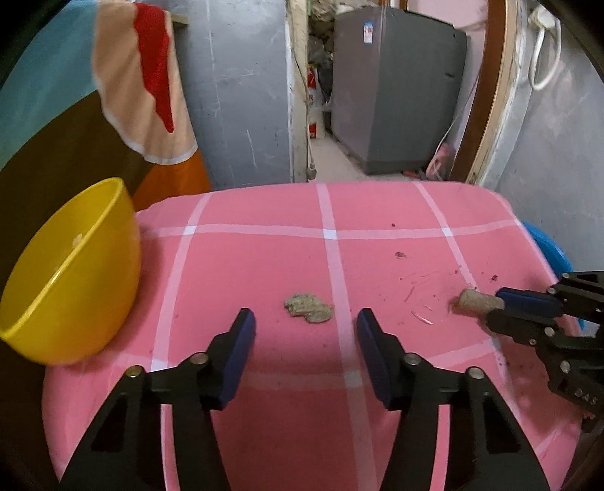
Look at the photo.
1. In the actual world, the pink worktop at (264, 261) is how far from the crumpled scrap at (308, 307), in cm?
About 4.4 centimeters apart.
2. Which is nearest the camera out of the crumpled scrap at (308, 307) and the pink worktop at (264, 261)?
That would be the crumpled scrap.
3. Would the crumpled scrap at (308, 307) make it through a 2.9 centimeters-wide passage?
Yep.
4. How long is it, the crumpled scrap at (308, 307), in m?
Roughly 0.027 meters.
